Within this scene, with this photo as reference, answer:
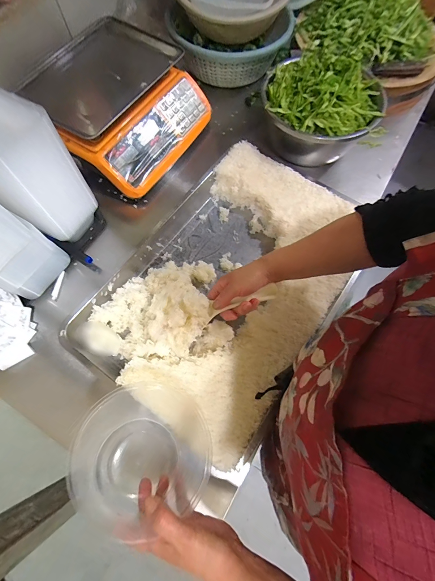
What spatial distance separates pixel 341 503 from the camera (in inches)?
7.52

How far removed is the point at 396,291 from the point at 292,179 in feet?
1.51

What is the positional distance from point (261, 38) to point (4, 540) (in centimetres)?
116.2

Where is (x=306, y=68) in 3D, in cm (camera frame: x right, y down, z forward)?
(19.0, -47.3, 57.9)

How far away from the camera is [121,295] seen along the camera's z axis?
0.54m

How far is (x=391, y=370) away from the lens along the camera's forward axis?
0.20 m

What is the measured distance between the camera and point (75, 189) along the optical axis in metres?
0.54

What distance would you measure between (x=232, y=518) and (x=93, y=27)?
1.59 metres

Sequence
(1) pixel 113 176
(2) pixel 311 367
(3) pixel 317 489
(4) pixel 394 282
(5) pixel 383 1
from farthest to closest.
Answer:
(5) pixel 383 1
(1) pixel 113 176
(2) pixel 311 367
(4) pixel 394 282
(3) pixel 317 489

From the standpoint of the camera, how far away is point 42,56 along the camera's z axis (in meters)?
0.60

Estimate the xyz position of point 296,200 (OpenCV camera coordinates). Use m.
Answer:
(0.172, -0.195, 0.593)

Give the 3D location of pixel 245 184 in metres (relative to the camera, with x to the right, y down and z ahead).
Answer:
(0.064, -0.237, 0.610)

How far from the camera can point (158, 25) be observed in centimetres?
76.9

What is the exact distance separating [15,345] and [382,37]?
1.12m

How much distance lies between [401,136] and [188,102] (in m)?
0.59

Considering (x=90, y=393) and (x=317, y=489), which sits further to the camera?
(x=90, y=393)

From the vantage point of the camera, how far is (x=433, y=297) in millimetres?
199

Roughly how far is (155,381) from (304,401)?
0.930ft

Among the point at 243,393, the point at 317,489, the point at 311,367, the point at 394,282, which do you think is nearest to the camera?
the point at 317,489

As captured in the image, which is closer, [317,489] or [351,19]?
[317,489]

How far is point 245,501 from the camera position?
1.05 metres

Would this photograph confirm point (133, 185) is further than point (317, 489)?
Yes

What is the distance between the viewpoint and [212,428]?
43.6cm
